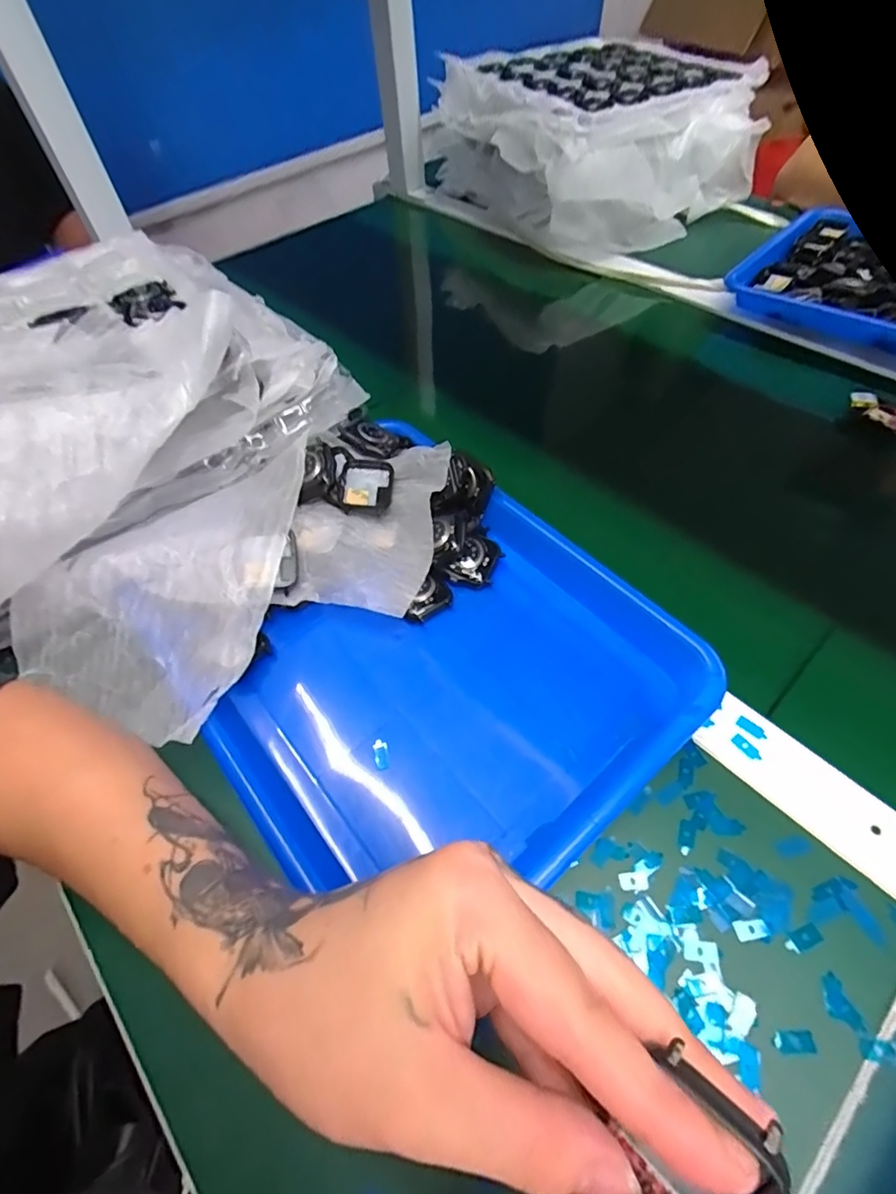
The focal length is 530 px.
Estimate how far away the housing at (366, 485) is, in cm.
38.2
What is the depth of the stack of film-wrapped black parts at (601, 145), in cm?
71.0
